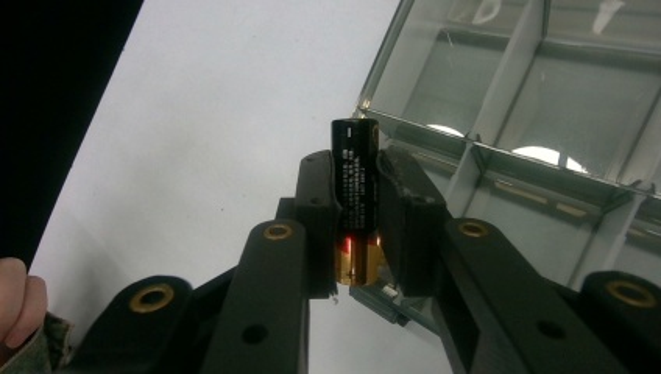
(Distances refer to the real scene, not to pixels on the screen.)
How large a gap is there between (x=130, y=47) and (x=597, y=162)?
0.37 meters

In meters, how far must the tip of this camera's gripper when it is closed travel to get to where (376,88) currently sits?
0.06

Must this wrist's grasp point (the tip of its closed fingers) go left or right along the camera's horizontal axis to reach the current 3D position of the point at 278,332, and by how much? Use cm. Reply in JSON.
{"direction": "left", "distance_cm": 1.6}

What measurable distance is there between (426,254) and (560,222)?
89 millimetres

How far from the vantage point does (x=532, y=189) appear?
139mm

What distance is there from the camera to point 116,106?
0.31 m

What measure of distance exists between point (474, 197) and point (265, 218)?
11.7 cm

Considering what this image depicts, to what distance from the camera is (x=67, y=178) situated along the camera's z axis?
333 millimetres

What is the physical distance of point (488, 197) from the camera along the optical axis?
5.78 inches

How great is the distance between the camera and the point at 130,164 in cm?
28.4

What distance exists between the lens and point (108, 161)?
0.30 m

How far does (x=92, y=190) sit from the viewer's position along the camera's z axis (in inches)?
12.03

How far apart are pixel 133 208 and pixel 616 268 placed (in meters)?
0.30

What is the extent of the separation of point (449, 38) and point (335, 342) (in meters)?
0.16

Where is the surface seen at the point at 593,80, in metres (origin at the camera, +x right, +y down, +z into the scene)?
(0.107, -0.044, 0.136)

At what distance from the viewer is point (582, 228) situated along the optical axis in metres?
0.13

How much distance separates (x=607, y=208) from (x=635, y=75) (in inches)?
2.16

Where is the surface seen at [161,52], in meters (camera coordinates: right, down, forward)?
(-0.145, -0.118, 0.291)

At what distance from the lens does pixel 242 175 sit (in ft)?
0.72

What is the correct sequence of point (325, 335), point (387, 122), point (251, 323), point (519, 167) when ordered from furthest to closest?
point (325, 335) → point (387, 122) → point (519, 167) → point (251, 323)

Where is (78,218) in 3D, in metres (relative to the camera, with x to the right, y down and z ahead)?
(-0.230, 0.028, 0.309)

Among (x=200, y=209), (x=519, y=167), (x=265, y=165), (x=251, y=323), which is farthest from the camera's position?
(x=200, y=209)

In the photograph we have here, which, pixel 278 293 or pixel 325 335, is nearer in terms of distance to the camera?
pixel 278 293

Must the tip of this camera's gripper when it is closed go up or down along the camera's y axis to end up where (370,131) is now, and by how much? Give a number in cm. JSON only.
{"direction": "up", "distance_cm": 2.4}

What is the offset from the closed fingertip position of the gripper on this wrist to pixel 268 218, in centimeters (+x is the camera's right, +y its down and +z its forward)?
(-4.5, 1.0, 9.1)

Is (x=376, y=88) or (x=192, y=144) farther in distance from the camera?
(x=192, y=144)

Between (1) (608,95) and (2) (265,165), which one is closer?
(1) (608,95)
